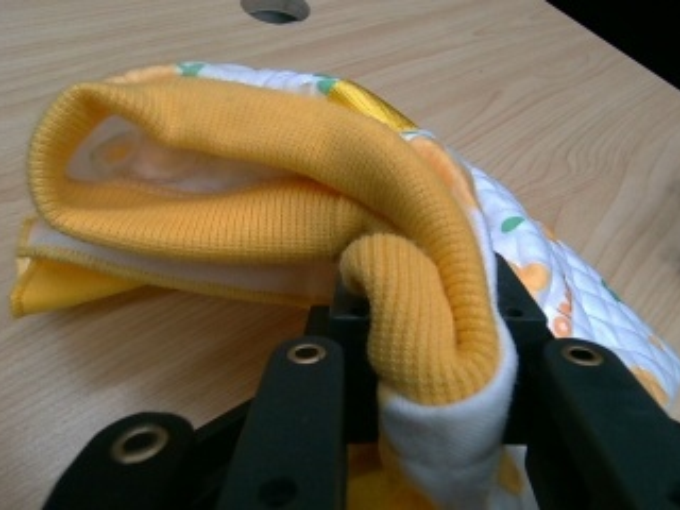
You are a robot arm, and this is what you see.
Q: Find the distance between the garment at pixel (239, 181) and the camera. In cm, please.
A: 10.3 cm.
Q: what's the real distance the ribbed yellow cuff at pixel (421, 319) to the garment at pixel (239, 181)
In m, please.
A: 0.054 m.
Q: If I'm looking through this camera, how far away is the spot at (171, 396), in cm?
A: 17.4 cm.
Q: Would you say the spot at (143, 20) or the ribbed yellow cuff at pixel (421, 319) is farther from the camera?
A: The spot at (143, 20).
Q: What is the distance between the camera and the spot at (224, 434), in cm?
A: 6.9 cm.
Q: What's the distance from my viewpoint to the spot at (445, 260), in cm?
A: 7.8 cm.
